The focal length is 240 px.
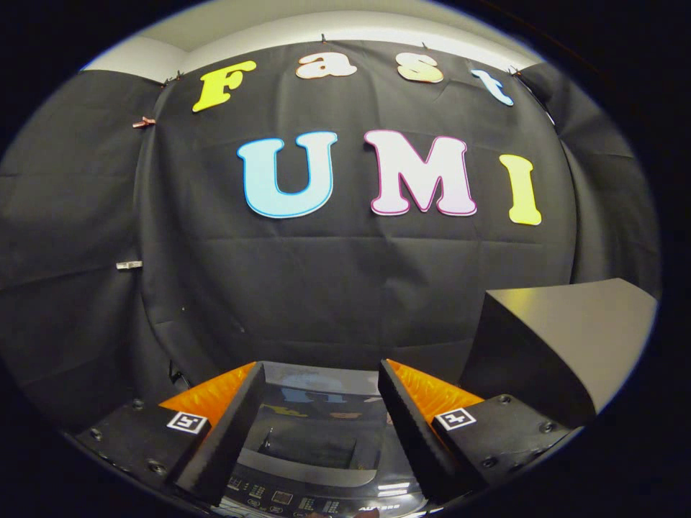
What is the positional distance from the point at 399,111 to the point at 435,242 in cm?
53.4

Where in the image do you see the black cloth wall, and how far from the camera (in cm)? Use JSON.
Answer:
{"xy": [324, 287], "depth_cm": 70.7}

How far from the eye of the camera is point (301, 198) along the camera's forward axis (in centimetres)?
68.2

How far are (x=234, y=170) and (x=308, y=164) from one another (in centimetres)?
25.0

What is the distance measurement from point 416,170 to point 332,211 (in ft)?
1.01

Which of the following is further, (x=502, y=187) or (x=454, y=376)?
(x=454, y=376)

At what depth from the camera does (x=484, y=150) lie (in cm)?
65.5

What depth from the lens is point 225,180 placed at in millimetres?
670

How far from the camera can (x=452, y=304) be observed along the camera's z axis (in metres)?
0.71

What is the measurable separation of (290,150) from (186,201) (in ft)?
1.35

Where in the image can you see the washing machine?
(317, 452)

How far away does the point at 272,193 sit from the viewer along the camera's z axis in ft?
2.22

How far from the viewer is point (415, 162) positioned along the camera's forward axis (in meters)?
0.66

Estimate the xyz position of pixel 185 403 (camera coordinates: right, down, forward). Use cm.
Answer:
(-7.3, 7.8, 7.1)

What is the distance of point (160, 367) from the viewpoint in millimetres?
671

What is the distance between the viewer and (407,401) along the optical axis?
0.301 feet

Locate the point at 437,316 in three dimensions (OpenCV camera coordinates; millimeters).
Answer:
(304, 212, 711)

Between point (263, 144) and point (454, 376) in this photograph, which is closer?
point (263, 144)
